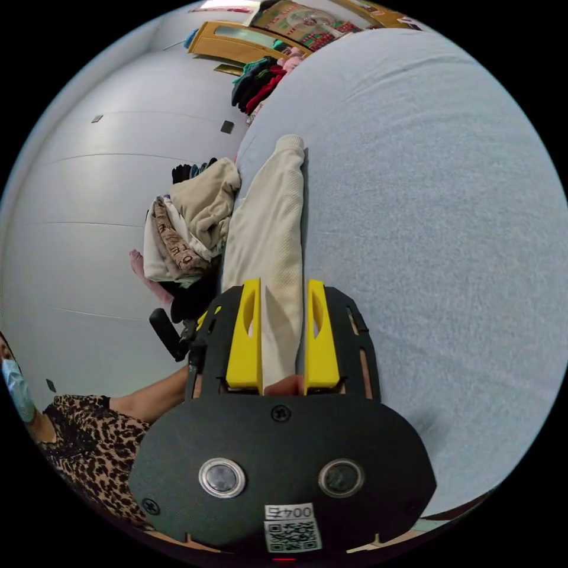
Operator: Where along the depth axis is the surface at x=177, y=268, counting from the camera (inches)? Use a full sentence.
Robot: Looking through the camera, the surface at x=177, y=268 is about 19.4 inches away.
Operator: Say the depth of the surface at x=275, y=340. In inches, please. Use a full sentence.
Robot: The camera sees the surface at x=275, y=340 at a depth of 7.7 inches.
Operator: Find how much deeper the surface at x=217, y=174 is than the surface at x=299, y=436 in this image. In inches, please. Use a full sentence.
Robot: From the camera, the surface at x=217, y=174 is more distant than the surface at x=299, y=436 by 21.1 inches.
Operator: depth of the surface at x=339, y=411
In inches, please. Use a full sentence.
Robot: The depth of the surface at x=339, y=411 is 1.8 inches.
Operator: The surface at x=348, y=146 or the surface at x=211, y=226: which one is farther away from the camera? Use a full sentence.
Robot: Of the two, the surface at x=348, y=146 and the surface at x=211, y=226, the farther is the surface at x=211, y=226.
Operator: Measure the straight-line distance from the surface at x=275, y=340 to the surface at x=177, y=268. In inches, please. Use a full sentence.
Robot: The surface at x=275, y=340 and the surface at x=177, y=268 are 18.9 inches apart.
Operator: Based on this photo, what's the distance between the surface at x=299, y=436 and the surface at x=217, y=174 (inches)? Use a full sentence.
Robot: Measured point to point, the surface at x=299, y=436 and the surface at x=217, y=174 are 31.8 inches apart.
